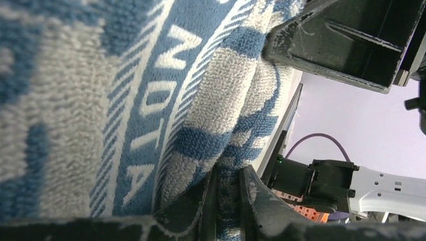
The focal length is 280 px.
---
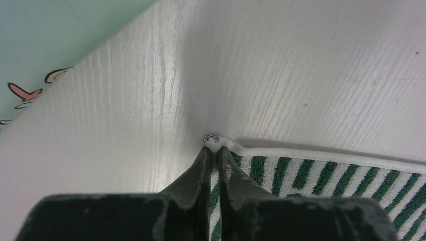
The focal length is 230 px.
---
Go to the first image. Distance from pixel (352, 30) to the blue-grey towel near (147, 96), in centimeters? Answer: 10.9 centimeters.
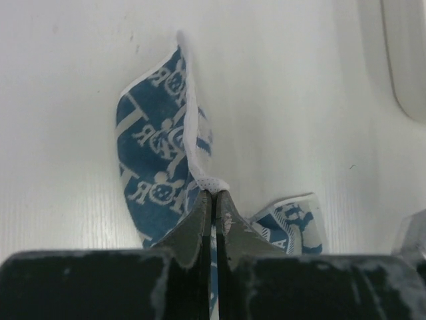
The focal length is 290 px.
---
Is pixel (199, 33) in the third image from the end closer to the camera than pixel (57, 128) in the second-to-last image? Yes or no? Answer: Yes.
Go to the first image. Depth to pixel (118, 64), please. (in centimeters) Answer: 7.2 centimeters.
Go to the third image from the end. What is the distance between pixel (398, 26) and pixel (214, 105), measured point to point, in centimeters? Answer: 11.1 centimeters.
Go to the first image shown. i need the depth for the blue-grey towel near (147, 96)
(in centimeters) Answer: 8.5 centimeters.
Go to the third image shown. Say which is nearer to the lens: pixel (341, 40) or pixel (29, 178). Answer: Pixel (29, 178).
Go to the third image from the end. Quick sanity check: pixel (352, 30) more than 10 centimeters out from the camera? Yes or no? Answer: Yes.
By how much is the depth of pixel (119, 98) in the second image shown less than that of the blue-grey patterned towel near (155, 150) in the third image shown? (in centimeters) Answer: 18.0 centimeters.
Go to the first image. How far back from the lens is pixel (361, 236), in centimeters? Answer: 3.0 centimeters.
